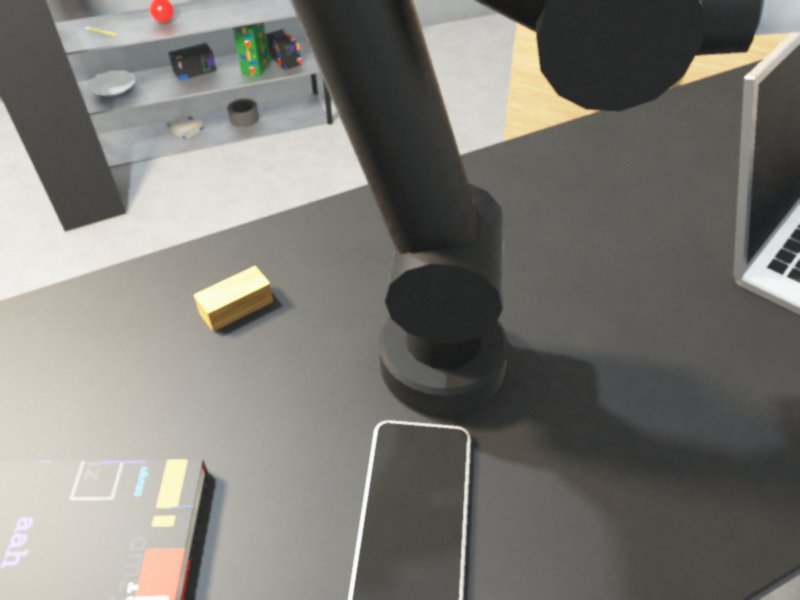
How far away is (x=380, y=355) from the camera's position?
0.591 meters

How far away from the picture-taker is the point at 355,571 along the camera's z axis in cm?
49.1

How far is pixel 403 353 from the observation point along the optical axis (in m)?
0.586

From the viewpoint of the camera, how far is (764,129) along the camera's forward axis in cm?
60.6

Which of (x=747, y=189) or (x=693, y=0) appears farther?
(x=747, y=189)

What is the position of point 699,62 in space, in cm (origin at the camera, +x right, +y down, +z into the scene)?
(55.1, -43.7, 131.9)

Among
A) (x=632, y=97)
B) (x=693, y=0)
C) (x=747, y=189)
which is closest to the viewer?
(x=693, y=0)

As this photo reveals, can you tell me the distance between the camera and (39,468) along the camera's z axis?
535mm

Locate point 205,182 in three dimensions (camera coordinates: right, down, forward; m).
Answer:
(-0.608, -0.368, 2.244)

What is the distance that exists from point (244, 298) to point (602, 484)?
342 mm

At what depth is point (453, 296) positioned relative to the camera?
491mm

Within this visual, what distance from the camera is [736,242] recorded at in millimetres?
654

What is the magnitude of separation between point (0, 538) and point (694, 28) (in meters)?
0.538

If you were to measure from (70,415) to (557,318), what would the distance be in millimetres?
427

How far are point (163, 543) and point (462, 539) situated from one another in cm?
20.7

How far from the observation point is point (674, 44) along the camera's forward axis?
1.186 feet

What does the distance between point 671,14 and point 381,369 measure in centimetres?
35.3

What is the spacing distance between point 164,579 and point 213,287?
26.4cm

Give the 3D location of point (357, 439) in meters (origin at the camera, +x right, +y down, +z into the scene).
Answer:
(-0.034, 0.111, 0.572)

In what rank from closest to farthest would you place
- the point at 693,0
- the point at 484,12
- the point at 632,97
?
the point at 693,0, the point at 632,97, the point at 484,12

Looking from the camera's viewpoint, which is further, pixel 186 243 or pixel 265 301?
pixel 186 243

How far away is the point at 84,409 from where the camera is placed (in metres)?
0.594
